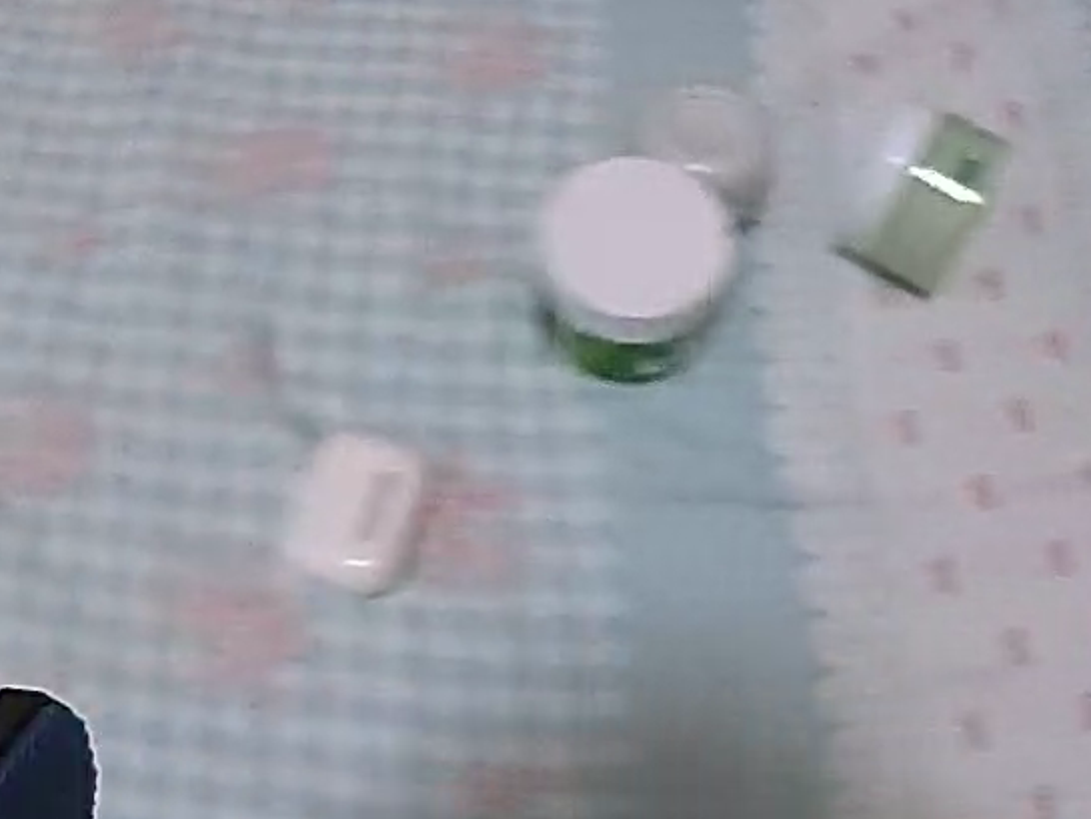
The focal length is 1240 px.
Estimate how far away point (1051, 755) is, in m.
0.411
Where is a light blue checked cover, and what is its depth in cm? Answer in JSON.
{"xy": [217, 35], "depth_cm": 55.6}
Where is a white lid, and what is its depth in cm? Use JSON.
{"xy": [631, 275], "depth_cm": 44.4}
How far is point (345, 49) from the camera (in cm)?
55.4
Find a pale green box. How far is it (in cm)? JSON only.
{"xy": [927, 195], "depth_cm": 48.0}
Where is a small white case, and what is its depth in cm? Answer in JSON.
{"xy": [351, 509], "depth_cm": 44.2}
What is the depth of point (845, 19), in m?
0.567
